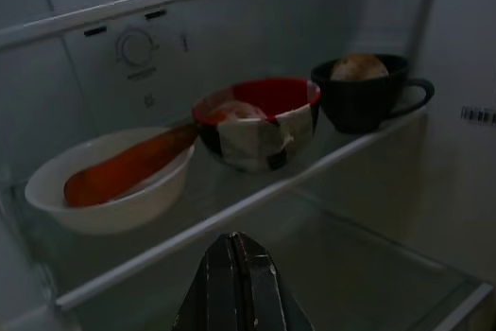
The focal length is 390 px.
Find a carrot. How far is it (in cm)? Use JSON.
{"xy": [96, 184], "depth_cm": 35.6}
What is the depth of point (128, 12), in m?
0.247
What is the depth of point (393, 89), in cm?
37.7
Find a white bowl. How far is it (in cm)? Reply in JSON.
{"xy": [155, 194], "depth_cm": 31.1}
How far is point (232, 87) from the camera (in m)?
0.437
